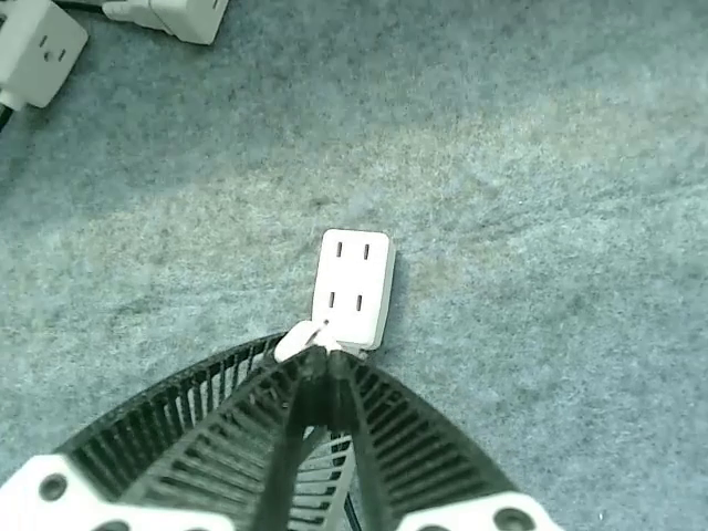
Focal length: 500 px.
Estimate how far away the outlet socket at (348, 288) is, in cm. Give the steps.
Real span: about 3.2 cm
Opposite edges: (315, 283), (390, 295)
Span in the image = sqrt((390 - 315)^2 + (295 - 283)^2) = 76 px
Distance = focal length * real span / span in the image = 500 * 3.2 / 76 = 21.1 cm
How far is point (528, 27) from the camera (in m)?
0.24
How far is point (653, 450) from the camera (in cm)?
20.3
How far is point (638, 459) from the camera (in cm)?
20.3
